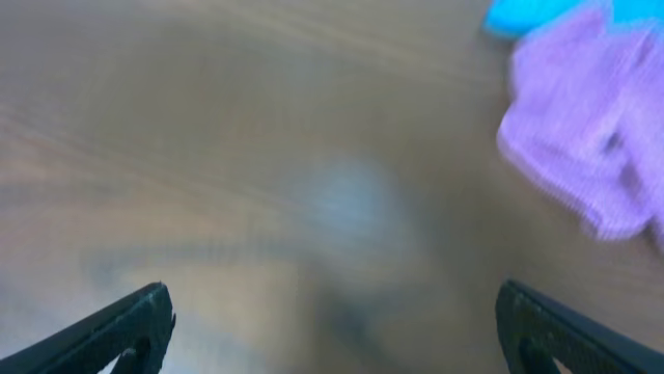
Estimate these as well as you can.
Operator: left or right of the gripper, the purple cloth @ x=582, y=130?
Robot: Right
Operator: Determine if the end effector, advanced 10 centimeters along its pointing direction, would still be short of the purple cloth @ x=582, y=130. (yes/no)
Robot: Yes
